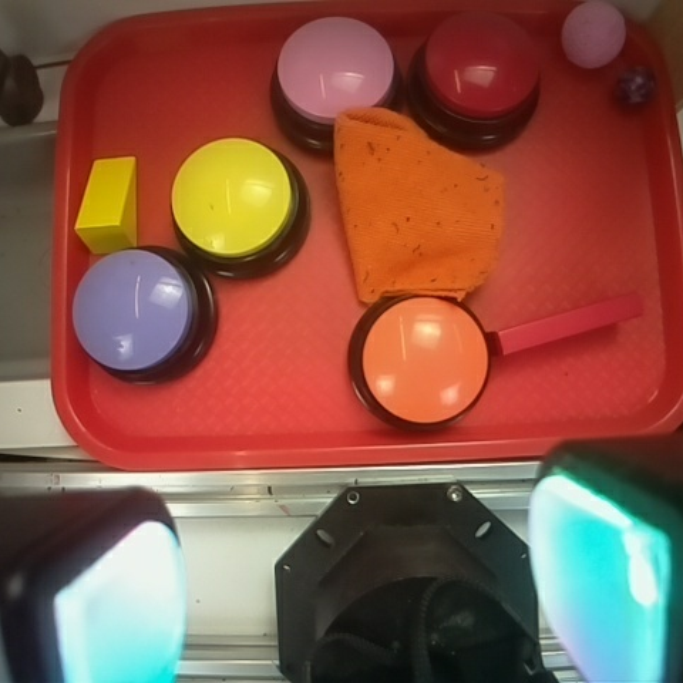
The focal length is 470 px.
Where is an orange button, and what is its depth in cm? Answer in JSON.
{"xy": [420, 359], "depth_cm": 26.4}
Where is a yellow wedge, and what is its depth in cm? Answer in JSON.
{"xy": [107, 205], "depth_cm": 28.2}
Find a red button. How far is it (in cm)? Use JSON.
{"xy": [481, 64], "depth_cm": 28.0}
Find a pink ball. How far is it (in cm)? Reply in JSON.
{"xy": [594, 34], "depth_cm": 28.9}
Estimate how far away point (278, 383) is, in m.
0.293
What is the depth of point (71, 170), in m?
0.290
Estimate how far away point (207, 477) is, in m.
0.282
